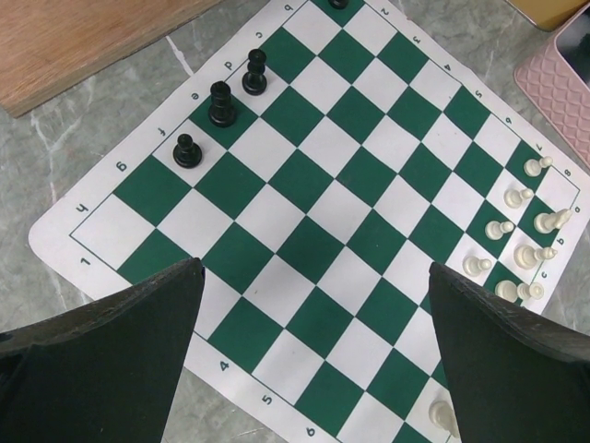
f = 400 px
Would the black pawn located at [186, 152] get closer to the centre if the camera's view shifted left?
yes
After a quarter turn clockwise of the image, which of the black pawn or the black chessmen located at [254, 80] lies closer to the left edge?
the black pawn
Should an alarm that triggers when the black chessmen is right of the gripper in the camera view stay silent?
yes
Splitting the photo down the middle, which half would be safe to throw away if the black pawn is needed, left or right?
right
